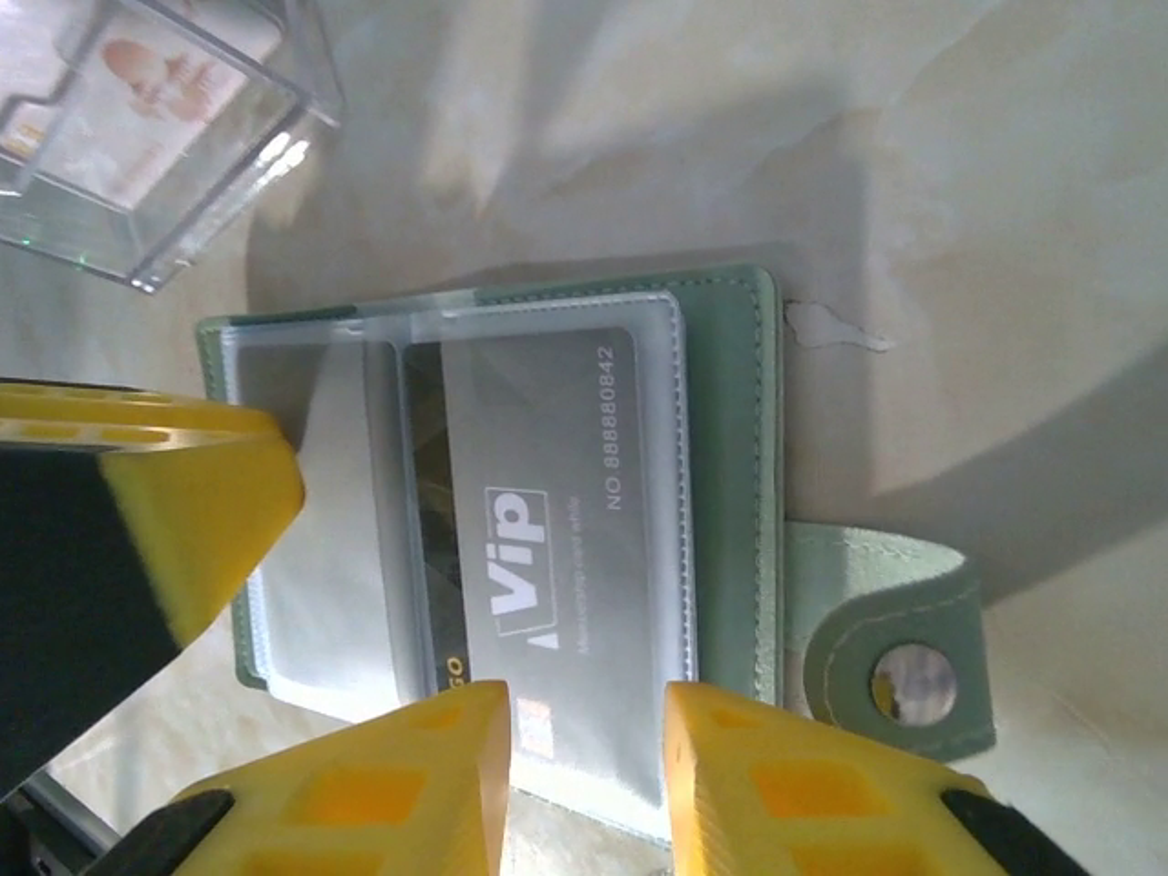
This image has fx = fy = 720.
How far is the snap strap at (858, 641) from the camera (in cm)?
10.6
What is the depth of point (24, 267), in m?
0.275
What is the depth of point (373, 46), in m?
0.153
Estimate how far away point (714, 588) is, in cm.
11.8
